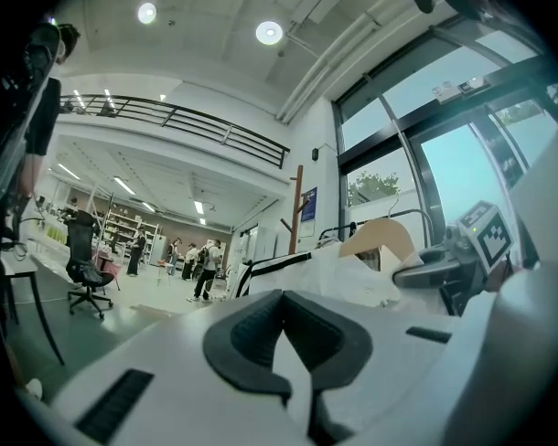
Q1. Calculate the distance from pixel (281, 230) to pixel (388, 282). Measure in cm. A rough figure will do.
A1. 230 centimeters

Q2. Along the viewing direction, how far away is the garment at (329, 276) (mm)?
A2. 192 millimeters

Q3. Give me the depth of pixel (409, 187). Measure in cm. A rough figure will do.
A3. 106 centimeters

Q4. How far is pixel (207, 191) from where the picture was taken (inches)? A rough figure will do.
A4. 139 inches

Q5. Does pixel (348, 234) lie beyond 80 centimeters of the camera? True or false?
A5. true

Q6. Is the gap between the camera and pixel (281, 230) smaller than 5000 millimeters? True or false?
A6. true

